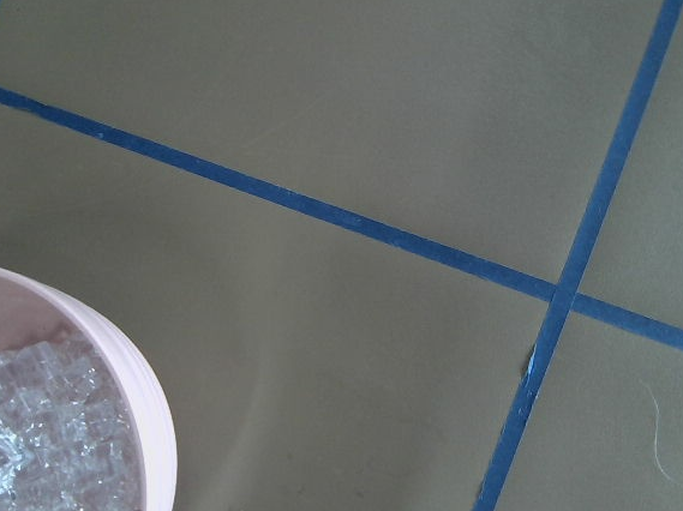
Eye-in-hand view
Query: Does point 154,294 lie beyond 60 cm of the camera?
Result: no
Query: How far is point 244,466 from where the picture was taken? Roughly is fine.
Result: 31 cm
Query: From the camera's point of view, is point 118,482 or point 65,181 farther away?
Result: point 65,181
